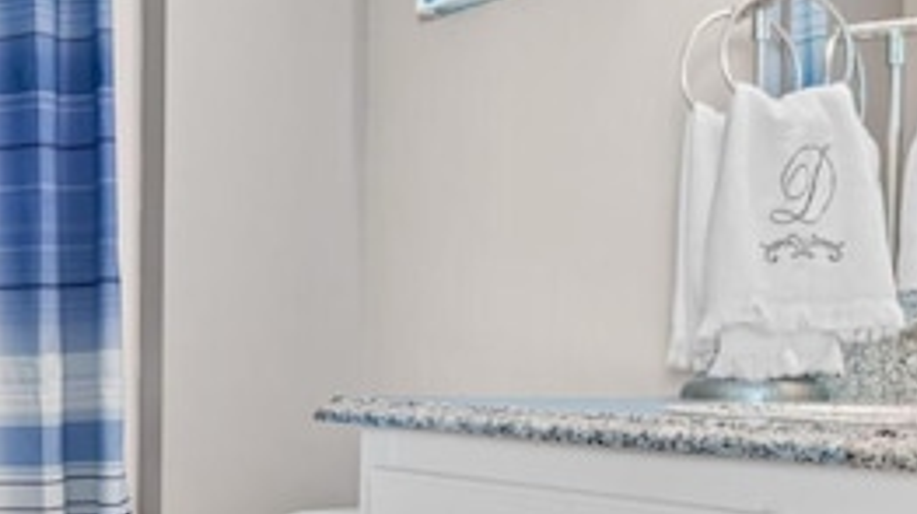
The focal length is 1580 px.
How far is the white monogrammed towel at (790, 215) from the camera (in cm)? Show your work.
Edge pixels: (802, 90), (802, 377)
Physical span ≈ 30.4 cm
Span in pixels = 377 − 90 = 287 px
Depth = focal length × physical span / span in pixels = 1580 × 30.4 / 287 = 167.4 cm
